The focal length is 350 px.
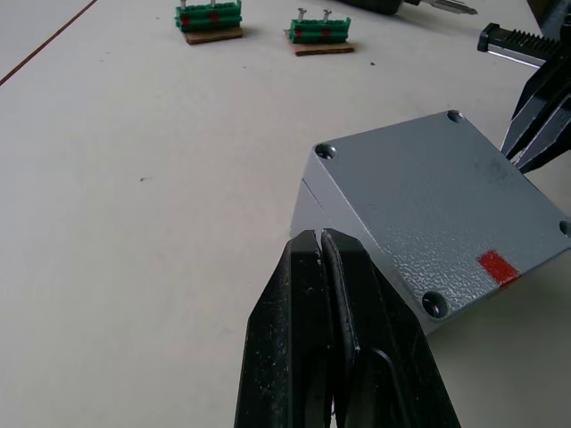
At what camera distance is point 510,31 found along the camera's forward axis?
0.17m

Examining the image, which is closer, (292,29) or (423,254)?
(423,254)

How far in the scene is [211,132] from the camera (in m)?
0.20

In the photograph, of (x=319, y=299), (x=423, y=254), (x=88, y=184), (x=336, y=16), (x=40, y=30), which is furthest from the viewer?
(x=336, y=16)

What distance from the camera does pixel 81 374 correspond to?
0.391ft

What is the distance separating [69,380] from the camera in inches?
4.63

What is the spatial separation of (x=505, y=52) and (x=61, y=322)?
0.23 meters

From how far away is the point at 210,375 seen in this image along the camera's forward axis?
4.97 inches

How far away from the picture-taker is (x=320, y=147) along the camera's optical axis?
11.4 cm

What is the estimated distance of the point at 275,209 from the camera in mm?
174

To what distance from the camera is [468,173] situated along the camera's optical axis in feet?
0.42

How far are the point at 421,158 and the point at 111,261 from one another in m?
0.13

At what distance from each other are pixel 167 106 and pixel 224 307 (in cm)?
12.6

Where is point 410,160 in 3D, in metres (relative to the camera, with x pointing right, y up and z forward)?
(0.045, 0.019, 0.128)

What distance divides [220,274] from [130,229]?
4.5 centimetres

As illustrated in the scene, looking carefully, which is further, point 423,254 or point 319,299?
point 423,254

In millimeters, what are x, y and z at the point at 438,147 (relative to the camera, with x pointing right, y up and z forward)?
(58, 25, 134)

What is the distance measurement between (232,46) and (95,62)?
91 mm

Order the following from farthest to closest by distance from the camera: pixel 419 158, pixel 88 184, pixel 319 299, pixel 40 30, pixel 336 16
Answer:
pixel 336 16 → pixel 40 30 → pixel 88 184 → pixel 419 158 → pixel 319 299

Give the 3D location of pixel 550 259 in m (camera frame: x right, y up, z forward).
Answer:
(0.085, -0.015, 0.112)

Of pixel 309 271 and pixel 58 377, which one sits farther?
pixel 58 377

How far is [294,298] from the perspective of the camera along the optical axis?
67mm

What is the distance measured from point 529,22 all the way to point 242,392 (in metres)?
0.46
